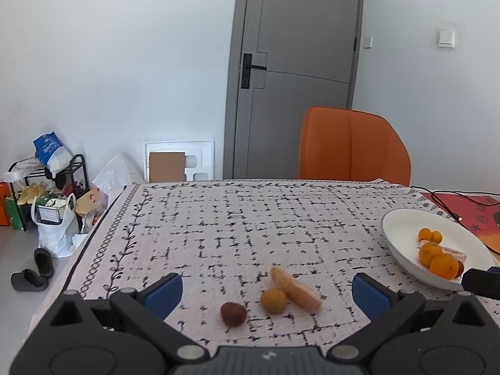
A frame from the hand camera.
**If you extend the line from the small orange fruit at (x=443, y=266) through the brownish round fruit at (x=232, y=312) beyond the brownish round fruit at (x=232, y=312), does it keep heading right or left horizontally?**
left

**A mislabeled point sits on the brownish round fruit at (x=232, y=312) although it was supposed to mark the small orange fruit at (x=443, y=266). Is the mistake an offset to the right or left?**
left

